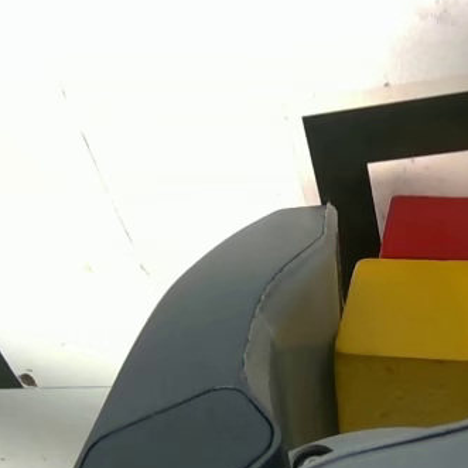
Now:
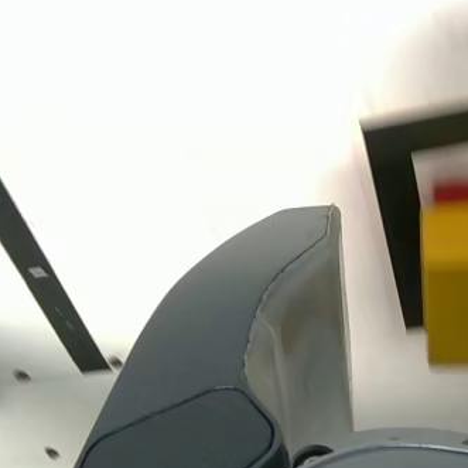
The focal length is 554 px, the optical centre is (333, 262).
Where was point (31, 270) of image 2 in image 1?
out of view
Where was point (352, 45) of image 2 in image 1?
[290, 11]
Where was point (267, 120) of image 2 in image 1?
[186, 104]
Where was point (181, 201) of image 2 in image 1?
[89, 198]
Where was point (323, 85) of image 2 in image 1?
[253, 61]
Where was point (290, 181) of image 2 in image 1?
[217, 182]
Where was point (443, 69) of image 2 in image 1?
[406, 48]
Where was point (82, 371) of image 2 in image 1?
out of view
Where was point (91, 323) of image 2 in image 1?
out of view
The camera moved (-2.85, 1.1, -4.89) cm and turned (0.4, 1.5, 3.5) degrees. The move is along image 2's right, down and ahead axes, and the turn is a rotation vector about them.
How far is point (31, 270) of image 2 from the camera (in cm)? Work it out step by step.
Match in image 1: out of view, so can't triangulate
Depth by eye ≈ 28.3 cm
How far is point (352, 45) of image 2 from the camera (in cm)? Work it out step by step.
Match in image 1: (290, 11)
Lens distortion: small
Corrected for the turn = (290, 11) rotated by (-0.4, -1.5, -3.5) degrees = (260, 18)
Disparity in x = 260 - 352 = -92 px
Pixels from centre = 260 - 333 = -73 px
Depth = (focal length × move right - pixels from centre × move ahead) / disparity = (554 × (-2.85) - (-73) × (-4.89)) / (-92) = (-1578.9 - 356.97) / (-92) = -1935.87 / (-92) = 21.0 cm
